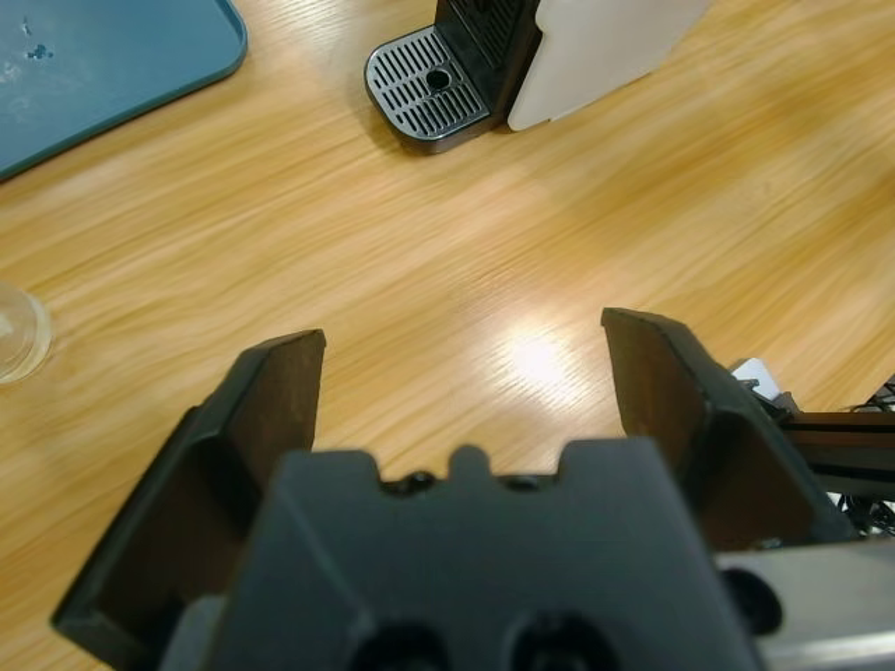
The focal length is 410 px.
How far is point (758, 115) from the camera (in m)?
0.412
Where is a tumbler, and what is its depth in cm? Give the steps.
Pixel: (17, 336)
Opposite edges: (25, 292), (25, 376)
Size in pixels = 376 - 292 = 84 px
Actual size ≈ 5.6 cm
Depth = focal length * actual size / size in pixels = 410 * 5.6 / 84 = 27.3 cm
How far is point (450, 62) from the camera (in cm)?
32.0
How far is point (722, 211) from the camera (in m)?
0.389
